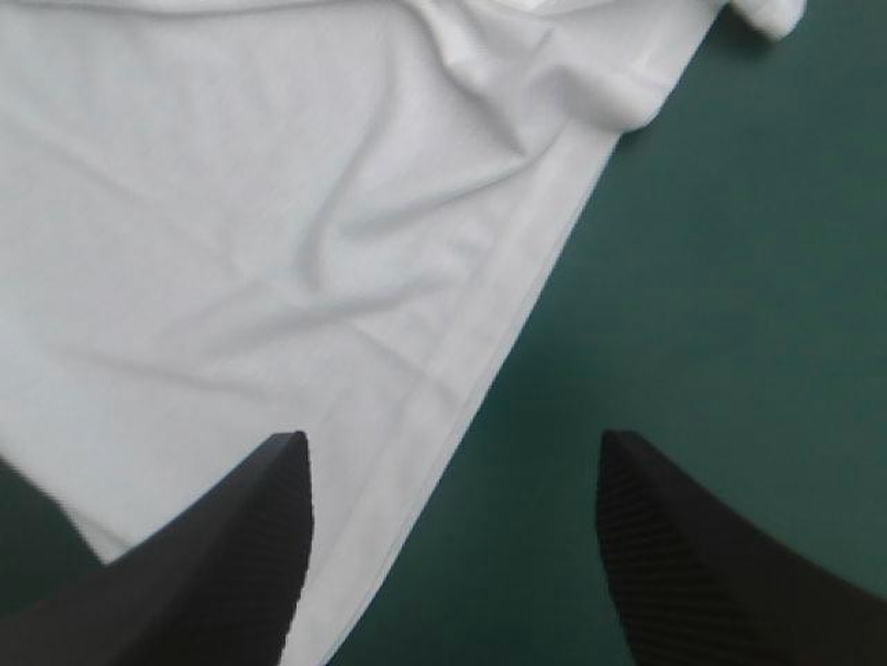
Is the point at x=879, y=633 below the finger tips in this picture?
Yes.

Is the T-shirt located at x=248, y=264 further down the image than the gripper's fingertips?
No.

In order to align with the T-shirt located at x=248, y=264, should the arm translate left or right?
Left.

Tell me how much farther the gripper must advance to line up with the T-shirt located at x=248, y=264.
0.179 m.

